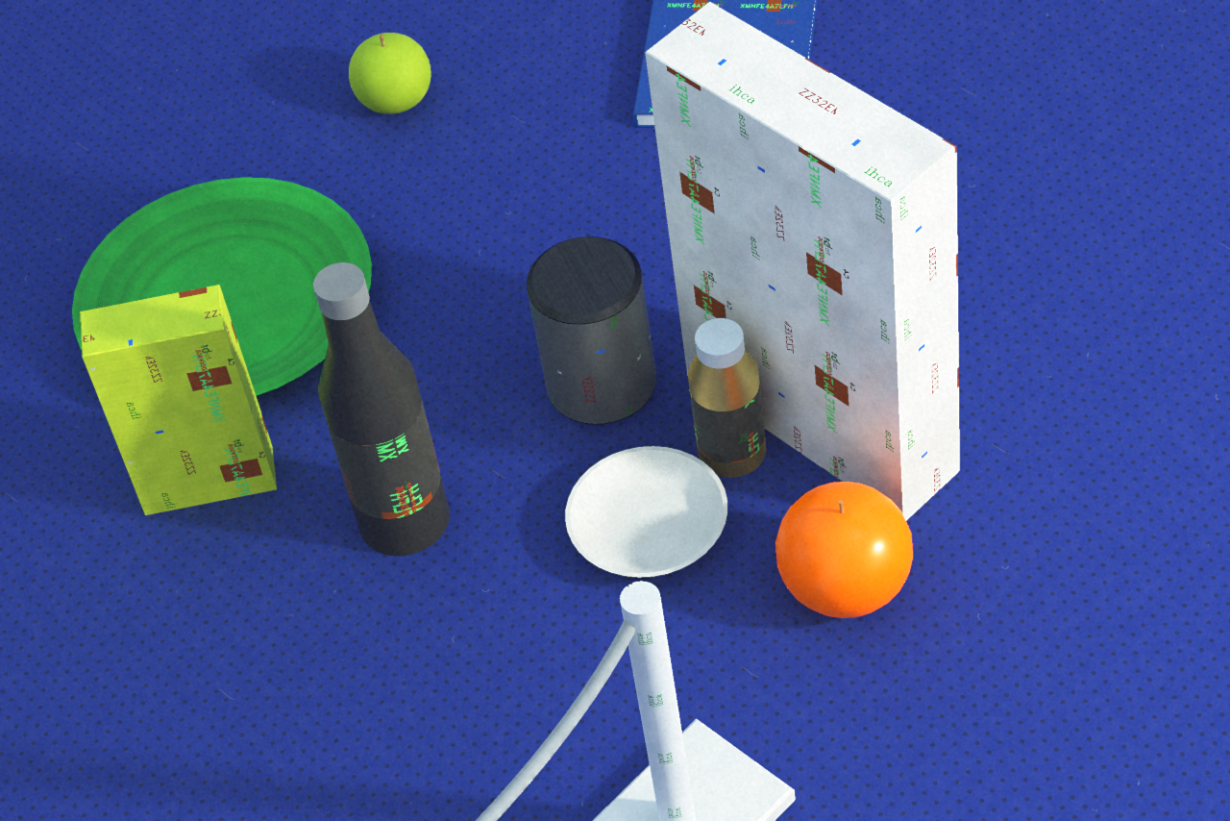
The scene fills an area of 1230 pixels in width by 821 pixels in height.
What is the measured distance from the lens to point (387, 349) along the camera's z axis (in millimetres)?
1625

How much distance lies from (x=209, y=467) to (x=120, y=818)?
243mm

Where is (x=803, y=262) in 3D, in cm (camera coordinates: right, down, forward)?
(11.1, -8.7, 159.9)

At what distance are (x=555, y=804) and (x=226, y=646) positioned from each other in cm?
24.6

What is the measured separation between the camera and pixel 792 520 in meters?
1.643

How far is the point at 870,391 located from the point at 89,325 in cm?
48.0

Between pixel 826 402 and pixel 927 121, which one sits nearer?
pixel 826 402

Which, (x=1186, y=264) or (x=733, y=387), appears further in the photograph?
(x=1186, y=264)

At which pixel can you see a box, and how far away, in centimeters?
(179, 399), 170.1 centimeters

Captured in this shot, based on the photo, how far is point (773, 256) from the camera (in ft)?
5.318

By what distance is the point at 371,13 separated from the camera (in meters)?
2.067

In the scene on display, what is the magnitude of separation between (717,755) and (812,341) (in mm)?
257

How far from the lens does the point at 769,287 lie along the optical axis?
1649 mm

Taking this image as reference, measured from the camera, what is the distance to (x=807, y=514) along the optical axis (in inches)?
64.40

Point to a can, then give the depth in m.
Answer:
(592, 330), 1.712 m

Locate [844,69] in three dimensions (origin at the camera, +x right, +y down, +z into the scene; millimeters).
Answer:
(167, -248, 1976)

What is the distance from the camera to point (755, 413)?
5.630 ft

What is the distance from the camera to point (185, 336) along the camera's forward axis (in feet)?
5.441

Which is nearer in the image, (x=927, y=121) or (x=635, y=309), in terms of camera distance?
(x=635, y=309)
